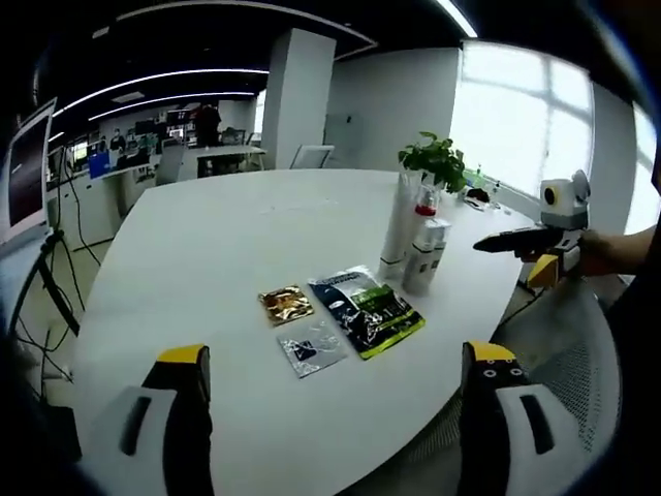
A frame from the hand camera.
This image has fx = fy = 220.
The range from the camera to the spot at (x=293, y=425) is 15 centimetres.
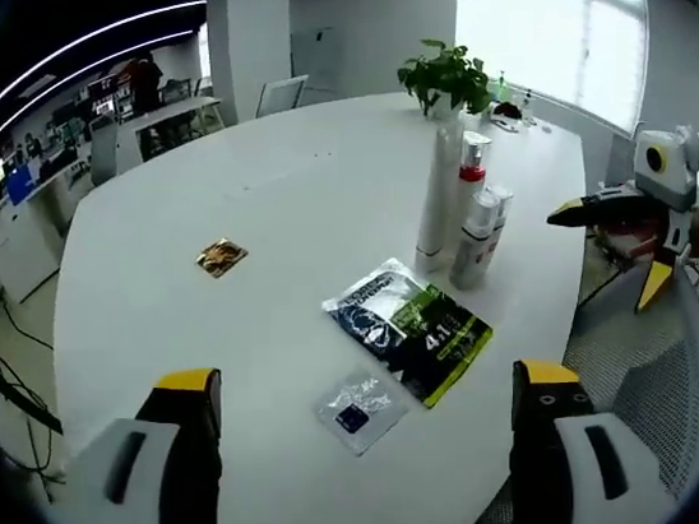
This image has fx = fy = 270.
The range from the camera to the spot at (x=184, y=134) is 261 centimetres.
